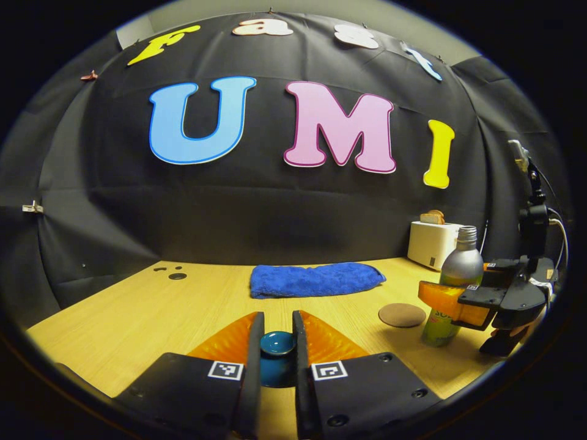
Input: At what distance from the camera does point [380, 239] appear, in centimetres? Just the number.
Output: 62.9
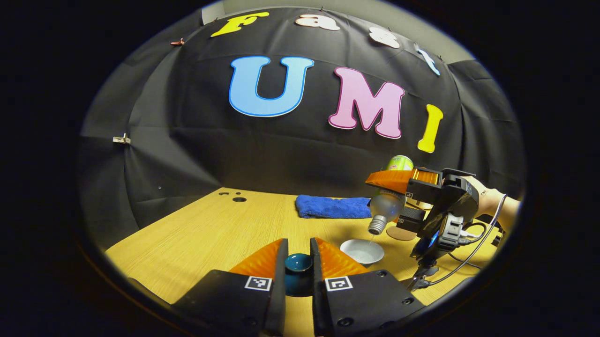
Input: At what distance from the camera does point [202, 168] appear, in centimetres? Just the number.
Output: 55.4
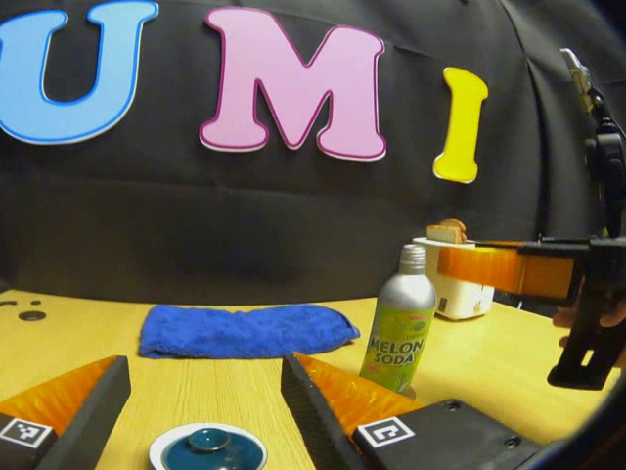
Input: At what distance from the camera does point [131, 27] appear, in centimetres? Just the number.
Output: 35.1
